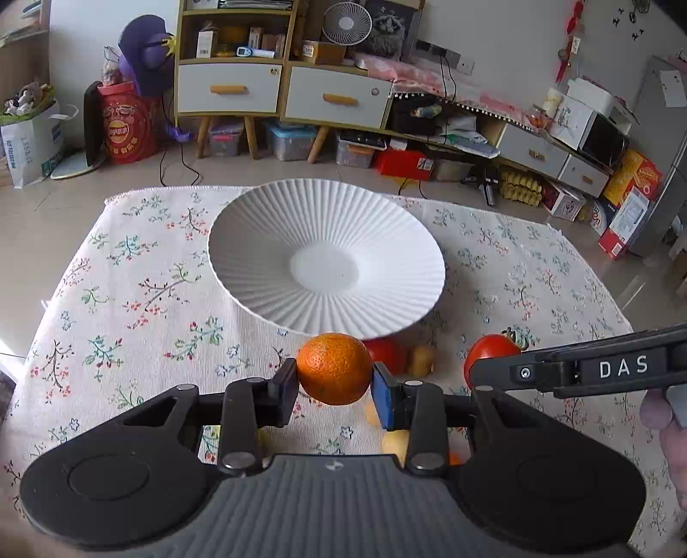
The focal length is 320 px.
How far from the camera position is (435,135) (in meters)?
1.125

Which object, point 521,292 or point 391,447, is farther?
point 521,292

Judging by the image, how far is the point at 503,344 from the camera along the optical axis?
16.6cm

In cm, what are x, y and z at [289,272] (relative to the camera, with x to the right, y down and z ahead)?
(-4.1, -2.0, 29.0)

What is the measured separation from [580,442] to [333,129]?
1274mm

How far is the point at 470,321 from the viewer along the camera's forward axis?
298 millimetres

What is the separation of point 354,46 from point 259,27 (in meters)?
0.388

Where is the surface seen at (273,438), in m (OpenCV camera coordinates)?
(-0.041, 0.096, 0.196)

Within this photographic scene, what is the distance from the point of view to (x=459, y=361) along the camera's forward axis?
0.262m

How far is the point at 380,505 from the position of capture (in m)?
0.046

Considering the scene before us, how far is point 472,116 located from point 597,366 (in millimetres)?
1385

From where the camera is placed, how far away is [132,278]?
0.260 metres

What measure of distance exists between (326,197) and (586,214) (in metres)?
2.026

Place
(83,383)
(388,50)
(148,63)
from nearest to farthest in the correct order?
1. (83,383)
2. (148,63)
3. (388,50)

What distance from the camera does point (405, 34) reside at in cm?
99.4

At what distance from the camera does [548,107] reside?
120.0cm

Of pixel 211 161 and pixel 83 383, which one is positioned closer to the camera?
pixel 83 383

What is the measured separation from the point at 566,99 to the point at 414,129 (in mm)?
1013

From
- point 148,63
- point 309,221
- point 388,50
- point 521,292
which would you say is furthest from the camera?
point 388,50

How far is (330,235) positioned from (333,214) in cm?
2.5

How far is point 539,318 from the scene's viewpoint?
0.327 m

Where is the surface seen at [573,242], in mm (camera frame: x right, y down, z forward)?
(1266, -273, 1327)

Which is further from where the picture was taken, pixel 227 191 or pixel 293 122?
pixel 293 122
